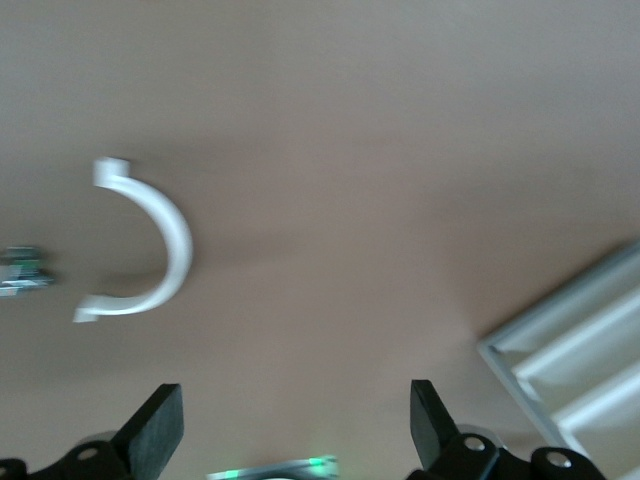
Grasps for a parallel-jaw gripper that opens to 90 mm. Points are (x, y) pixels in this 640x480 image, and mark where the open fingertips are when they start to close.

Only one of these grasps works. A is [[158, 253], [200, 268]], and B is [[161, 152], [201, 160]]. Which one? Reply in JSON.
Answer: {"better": "A", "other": "misses"}

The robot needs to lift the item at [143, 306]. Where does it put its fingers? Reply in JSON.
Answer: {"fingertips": [[162, 256], [197, 264]]}

